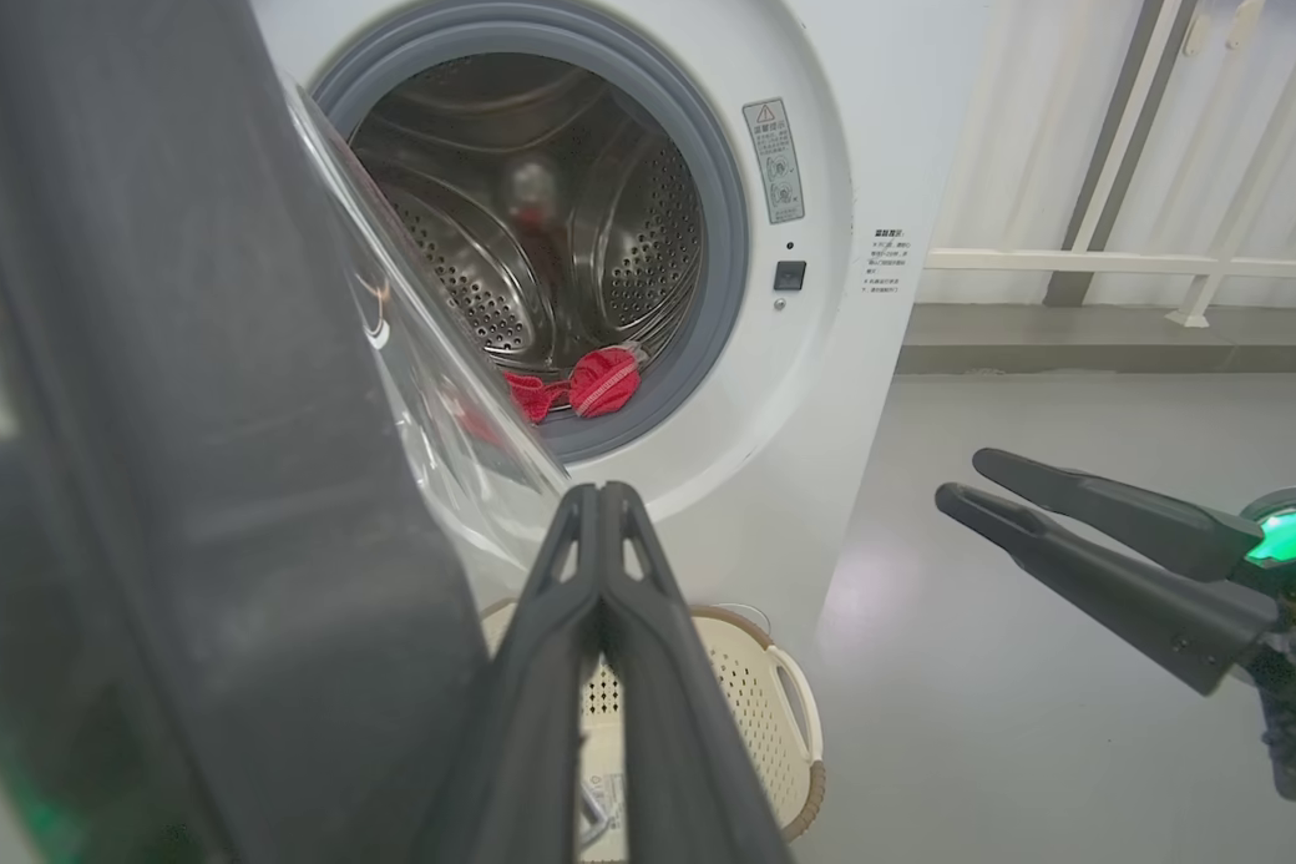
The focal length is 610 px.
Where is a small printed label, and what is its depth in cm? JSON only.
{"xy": [763, 114], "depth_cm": 38.4}
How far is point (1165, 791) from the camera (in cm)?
62.1
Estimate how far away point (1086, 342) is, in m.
1.292
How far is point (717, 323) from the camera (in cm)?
46.3
